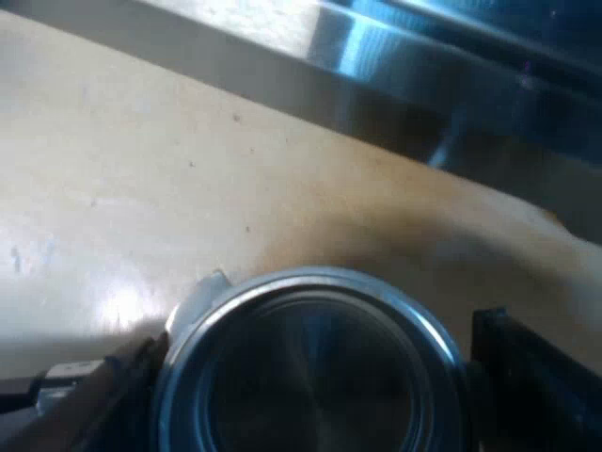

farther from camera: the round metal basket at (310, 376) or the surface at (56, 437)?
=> the round metal basket at (310, 376)
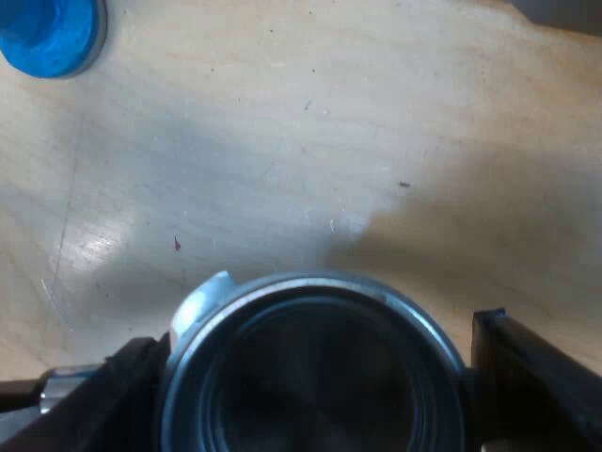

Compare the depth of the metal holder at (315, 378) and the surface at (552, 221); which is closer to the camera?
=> the metal holder at (315, 378)
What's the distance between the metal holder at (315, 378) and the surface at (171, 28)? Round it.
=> 18 cm
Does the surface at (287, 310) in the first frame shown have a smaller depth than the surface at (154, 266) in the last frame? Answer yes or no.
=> yes
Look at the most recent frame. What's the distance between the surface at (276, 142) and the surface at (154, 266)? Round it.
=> 8 cm
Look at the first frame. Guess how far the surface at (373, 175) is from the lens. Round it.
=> 16 cm
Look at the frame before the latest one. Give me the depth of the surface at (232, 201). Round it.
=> 16 cm
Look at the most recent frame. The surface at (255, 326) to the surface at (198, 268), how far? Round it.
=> 14 cm
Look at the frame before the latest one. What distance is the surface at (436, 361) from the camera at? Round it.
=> 12 cm
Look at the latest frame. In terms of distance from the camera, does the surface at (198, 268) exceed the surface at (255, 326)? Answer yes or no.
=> yes
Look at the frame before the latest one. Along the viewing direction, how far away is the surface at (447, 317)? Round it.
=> 16 cm
